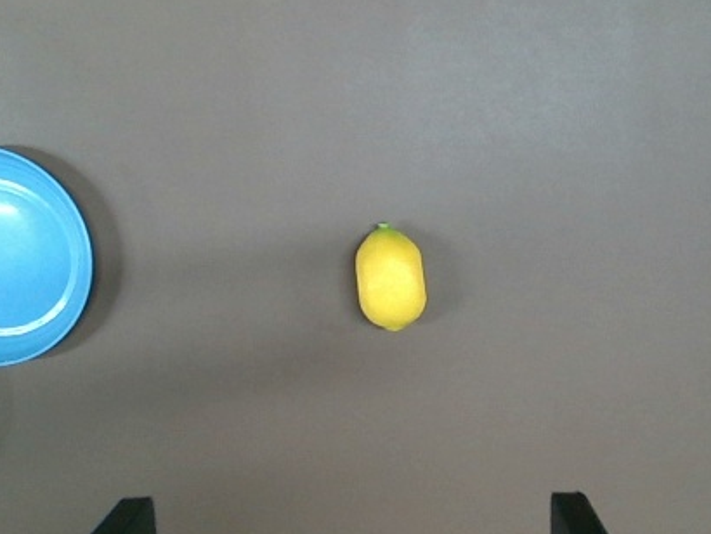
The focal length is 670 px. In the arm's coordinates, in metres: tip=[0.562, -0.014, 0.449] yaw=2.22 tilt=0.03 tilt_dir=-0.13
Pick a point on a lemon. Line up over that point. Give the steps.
Lemon: at (389, 260)
Where the gripper would land: (393, 266)
Offset right in the image ≈ -0.003 m
Offset up in the image ≈ 0.004 m
Image right, in the arm's axes = (cos(yaw), sin(yaw)) = (cos(2.22), sin(2.22)) = (-0.605, 0.797)
Image up, in the arm's axes = (-sin(yaw), cos(yaw)) = (-0.797, -0.605)
Move = offset right * image right + offset up * image up = -0.003 * (-0.605, 0.797) + 0.004 * (-0.797, -0.605) = (-0.001, -0.005) m
New position = tip + move = (0.562, -0.014) + (-0.001, -0.005) = (0.561, -0.019) m
Distance to move = sqrt((-0.001)^2 + (-0.005)^2) = 0.005 m
Lined up to begin with (within 0.02 m)? 0.005 < 0.02, so yes
